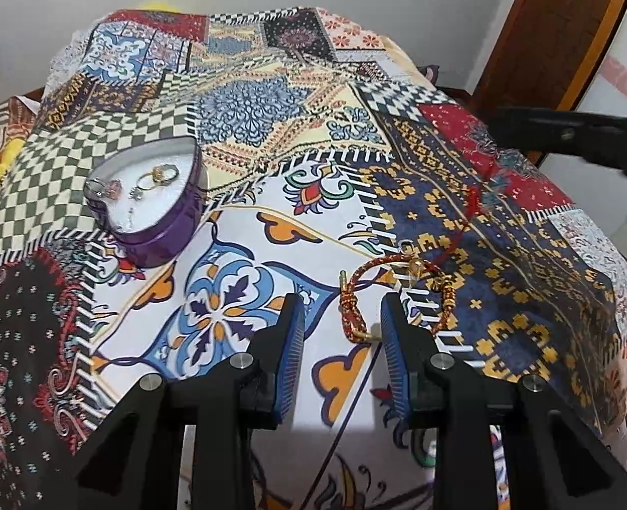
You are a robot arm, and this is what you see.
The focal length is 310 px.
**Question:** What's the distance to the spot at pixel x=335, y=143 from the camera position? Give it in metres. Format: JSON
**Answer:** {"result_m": 0.228}

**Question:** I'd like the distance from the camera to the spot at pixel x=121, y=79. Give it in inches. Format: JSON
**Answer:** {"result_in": 13.9}

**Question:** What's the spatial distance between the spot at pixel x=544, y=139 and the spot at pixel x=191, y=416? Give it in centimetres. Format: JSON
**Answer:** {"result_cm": 14.7}

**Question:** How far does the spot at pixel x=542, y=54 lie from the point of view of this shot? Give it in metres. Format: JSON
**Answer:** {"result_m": 1.100}

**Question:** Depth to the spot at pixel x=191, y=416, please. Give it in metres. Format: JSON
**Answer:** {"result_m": 0.070}

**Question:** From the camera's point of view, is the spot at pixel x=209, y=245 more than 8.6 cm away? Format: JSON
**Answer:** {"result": true}

